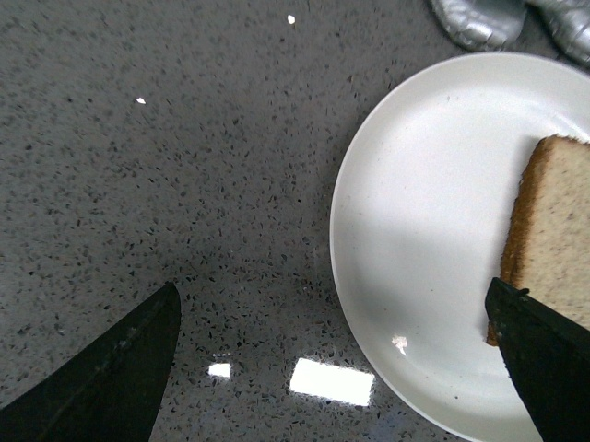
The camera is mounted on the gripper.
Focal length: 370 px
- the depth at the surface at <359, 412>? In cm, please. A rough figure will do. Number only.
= 17
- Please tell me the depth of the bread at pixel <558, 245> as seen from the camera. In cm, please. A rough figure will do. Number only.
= 17
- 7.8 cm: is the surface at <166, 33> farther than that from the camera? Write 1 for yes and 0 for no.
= 1
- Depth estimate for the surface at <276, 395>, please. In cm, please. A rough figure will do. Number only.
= 16
